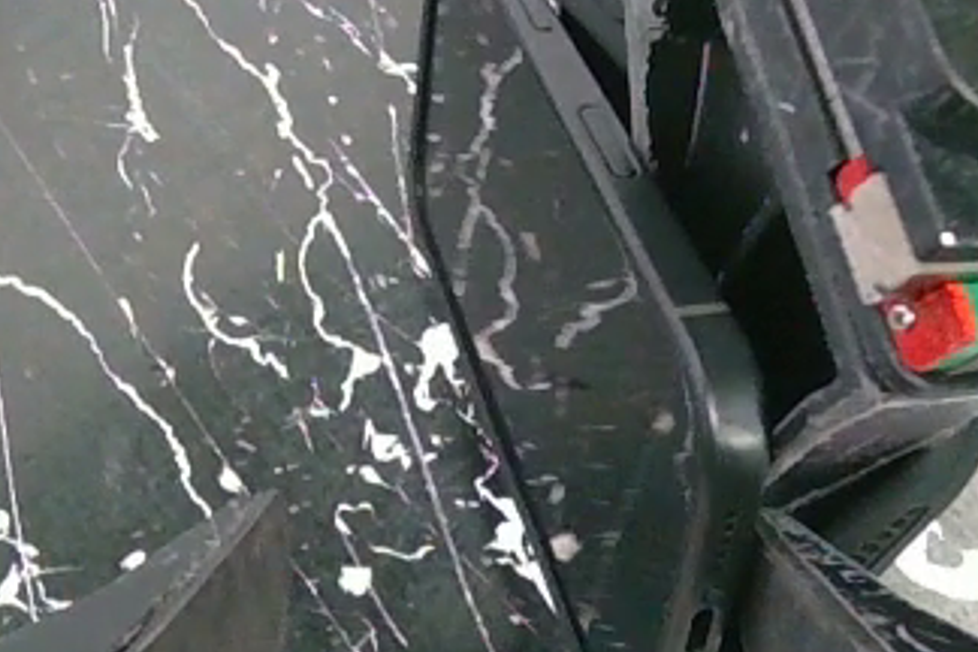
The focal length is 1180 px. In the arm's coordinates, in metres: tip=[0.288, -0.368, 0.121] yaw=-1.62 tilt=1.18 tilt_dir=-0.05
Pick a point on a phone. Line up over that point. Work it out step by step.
Phone: pixel (611, 363)
Spot straight below the gripper: (522, 633)
Gap right in the picture ~ 0.011 m
Gap up in the picture ~ 0.021 m
Picture right, in the arm's axes = (cos(yaw), sin(yaw)) = (cos(-1.62), sin(-1.62)) = (-0.049, -0.999)
Picture up, in the arm's axes = (-sin(yaw), cos(yaw)) = (0.999, -0.049)
Move = gap right * picture right + gap up * picture up = 0.011 * (-0.049, -0.999) + 0.021 * (0.999, -0.049) = (0.020, -0.012) m
New position = tip + move = (0.288, -0.368) + (0.020, -0.012) = (0.308, -0.380) m
Distance to move = sqrt(0.020**2 + (-0.012)**2) = 0.023 m
Already lined up (within 0.02 m)? 0.023 >= 0.02, so no
